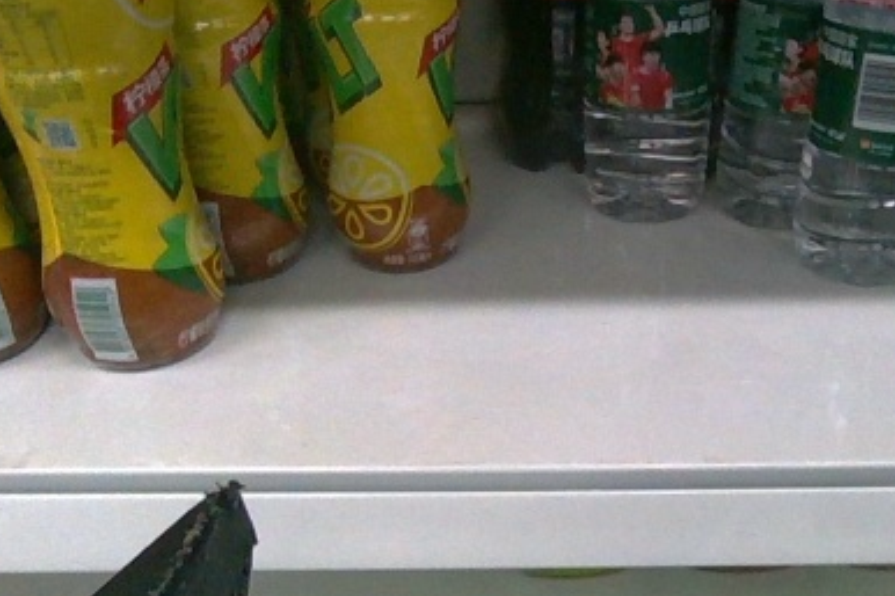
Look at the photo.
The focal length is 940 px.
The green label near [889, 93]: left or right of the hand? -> Right
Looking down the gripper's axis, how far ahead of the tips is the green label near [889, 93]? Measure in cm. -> 29.6 cm
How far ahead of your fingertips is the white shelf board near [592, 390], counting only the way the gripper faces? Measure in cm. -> 22.0 cm
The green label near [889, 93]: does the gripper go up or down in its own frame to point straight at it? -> Down
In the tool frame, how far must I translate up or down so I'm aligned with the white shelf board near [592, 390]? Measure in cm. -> 13.6 cm down
